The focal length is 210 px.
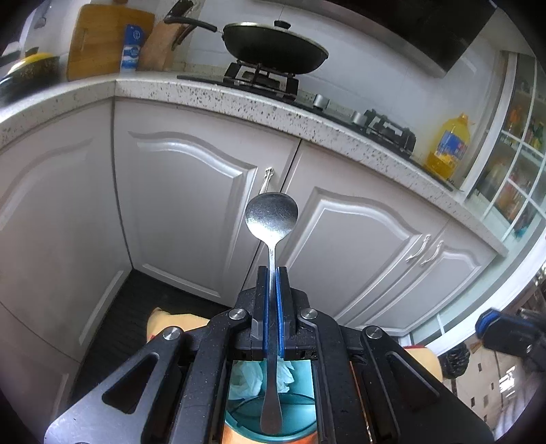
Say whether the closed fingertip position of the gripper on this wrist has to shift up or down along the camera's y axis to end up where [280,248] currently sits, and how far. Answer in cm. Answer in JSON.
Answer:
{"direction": "down", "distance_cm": 3.0}

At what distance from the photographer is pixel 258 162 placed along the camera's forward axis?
1.320ft

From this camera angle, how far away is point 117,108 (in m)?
0.341

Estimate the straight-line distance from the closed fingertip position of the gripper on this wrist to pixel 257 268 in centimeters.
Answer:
47.7

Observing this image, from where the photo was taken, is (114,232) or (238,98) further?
(114,232)

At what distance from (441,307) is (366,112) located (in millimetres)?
872

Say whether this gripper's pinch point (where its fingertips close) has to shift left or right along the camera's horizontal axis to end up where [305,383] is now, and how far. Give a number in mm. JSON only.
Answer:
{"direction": "right", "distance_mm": 36}

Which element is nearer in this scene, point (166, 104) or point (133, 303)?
point (166, 104)

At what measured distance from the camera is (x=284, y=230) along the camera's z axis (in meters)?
0.137

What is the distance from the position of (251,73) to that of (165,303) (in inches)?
34.05

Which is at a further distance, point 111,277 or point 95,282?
point 111,277

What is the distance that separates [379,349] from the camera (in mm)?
58

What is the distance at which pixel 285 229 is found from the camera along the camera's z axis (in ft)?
0.451

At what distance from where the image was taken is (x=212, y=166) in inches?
16.51

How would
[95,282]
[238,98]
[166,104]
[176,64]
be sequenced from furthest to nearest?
[176,64], [95,282], [166,104], [238,98]

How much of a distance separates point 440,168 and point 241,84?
0.910 m

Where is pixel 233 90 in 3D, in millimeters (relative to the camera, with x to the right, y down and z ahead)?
(-69, -253, 339)

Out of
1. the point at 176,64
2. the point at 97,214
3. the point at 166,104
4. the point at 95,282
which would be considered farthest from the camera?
the point at 176,64

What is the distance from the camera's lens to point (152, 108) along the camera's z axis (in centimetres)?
34.4

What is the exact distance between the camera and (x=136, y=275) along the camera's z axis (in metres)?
0.733

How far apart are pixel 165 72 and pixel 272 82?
14.16 inches

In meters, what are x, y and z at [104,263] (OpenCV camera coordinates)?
(-0.537, 0.128, 0.518)

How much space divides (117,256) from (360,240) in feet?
2.543

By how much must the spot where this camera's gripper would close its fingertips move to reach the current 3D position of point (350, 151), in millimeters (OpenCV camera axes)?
(143, -163, 210)

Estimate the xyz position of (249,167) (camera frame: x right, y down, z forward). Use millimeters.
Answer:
(-41, -113, 410)

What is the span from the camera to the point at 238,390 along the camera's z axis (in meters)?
0.145

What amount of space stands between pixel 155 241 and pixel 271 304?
0.615 metres
